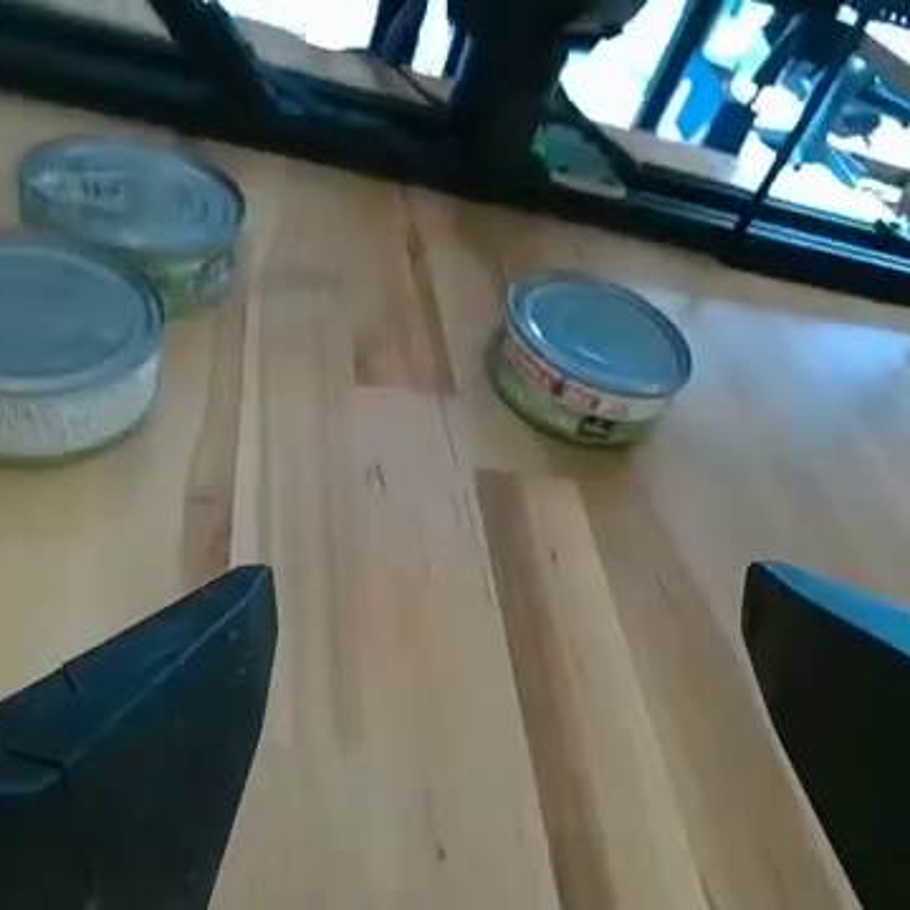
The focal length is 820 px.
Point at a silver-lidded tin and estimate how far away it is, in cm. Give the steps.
Position in the image: (127, 193)
Opposite edges: (45, 144), (233, 268)
Apparent size = sqrt((233 - 45)**2 + (268 - 144)**2) = 225 px
Real size ~ 9.3 cm
Depth = focal length * real size / apparent size = 820 * 9.3 / 225 = 33.9 cm
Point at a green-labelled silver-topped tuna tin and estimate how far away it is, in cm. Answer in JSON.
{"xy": [13, 317], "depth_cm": 25.7}
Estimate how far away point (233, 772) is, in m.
0.091
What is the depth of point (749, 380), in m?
0.431
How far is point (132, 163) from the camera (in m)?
0.344
